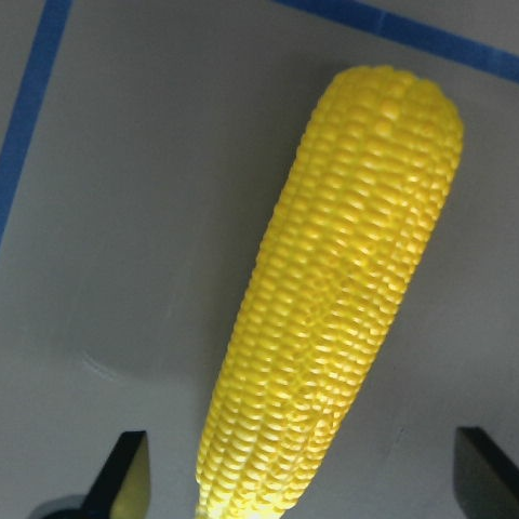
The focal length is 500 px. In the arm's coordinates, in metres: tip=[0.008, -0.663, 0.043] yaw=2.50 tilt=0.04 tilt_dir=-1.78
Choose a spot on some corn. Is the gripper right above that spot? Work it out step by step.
Corn: pixel (367, 188)
Going straight down, the gripper lands at: (296, 440)
Offset right in the image ≈ 0.021 m
Offset up in the image ≈ 0.079 m
Image right, in the arm's axes = (cos(yaw), sin(yaw)) = (cos(2.50), sin(2.50)) = (-0.801, 0.598)
Image up, in the arm's axes = (-sin(yaw), cos(yaw)) = (-0.598, -0.801)
Move = offset right × image right + offset up × image up = 0.021 × (-0.801, 0.598) + 0.079 × (-0.598, -0.801) = (-0.064, -0.051) m
Goal = tip + move = (0.008, -0.663) + (-0.064, -0.051) = (-0.056, -0.714) m
Length of the move = √((-0.064)² + (-0.051)²) = 0.082 m
Lined up (within 0.02 m)? 0.082 ≥ 0.02, so no
